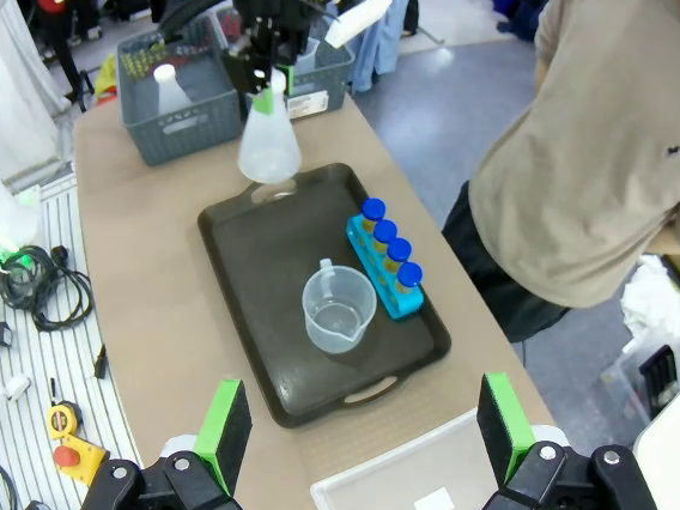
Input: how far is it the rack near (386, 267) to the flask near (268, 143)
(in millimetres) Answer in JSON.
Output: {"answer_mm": 254}
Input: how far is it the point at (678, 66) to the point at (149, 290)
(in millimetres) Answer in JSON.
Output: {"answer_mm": 799}
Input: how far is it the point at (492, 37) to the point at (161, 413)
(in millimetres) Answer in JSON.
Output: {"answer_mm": 2940}
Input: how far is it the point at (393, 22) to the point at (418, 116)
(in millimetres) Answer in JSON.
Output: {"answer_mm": 532}
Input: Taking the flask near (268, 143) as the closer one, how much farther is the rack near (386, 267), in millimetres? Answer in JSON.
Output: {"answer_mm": 130}
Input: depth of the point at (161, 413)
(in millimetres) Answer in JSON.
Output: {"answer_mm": 582}
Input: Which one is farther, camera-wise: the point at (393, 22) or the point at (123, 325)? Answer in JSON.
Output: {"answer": "point at (393, 22)"}
